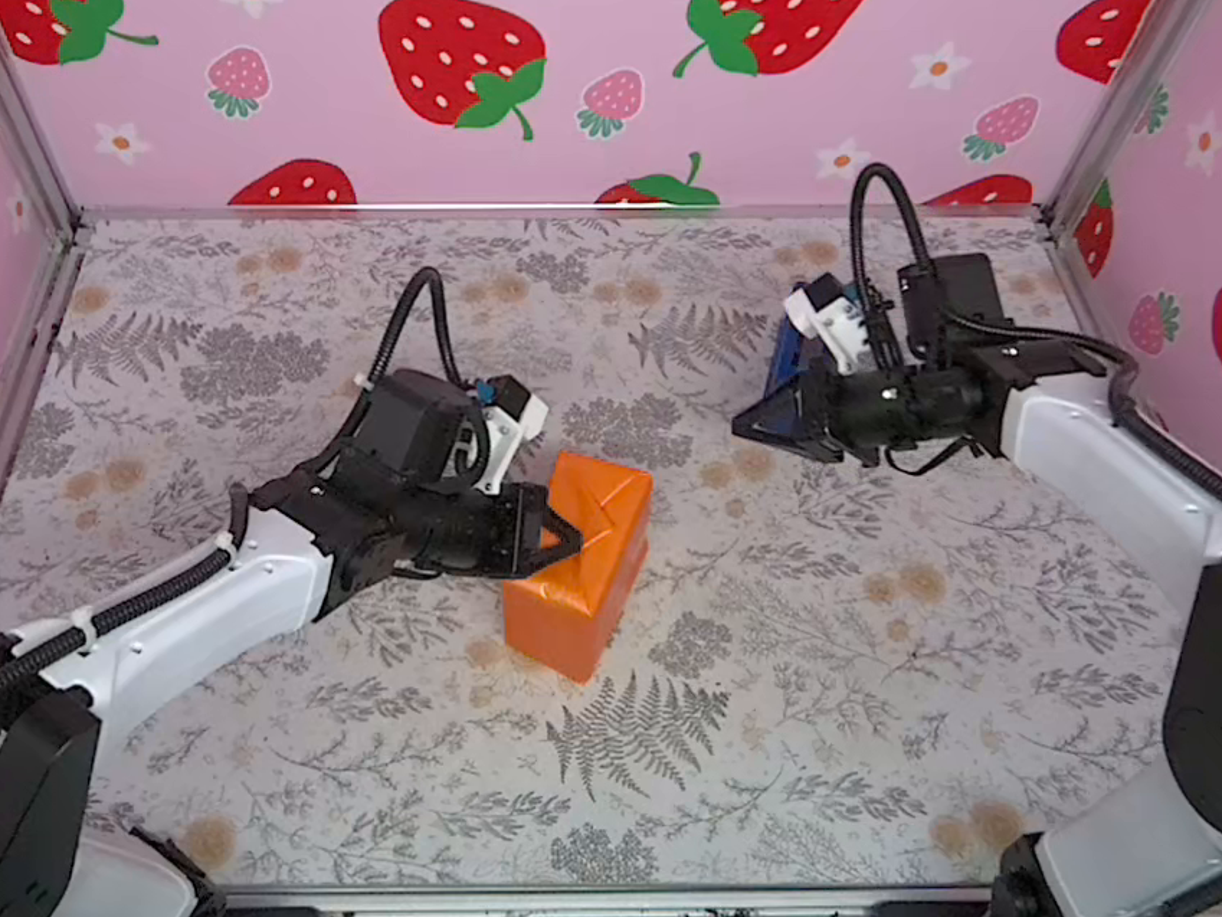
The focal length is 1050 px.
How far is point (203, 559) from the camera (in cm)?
55.9
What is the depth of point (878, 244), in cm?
121.9
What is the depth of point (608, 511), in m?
0.845
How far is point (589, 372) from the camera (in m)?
1.098
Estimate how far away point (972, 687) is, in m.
0.885
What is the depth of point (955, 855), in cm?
80.4
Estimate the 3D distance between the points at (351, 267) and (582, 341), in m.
0.281
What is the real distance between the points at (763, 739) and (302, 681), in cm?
38.7
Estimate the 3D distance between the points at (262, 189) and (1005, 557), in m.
0.898
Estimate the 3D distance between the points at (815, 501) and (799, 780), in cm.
26.1
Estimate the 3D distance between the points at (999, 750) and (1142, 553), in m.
0.393
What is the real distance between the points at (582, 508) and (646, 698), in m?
0.180
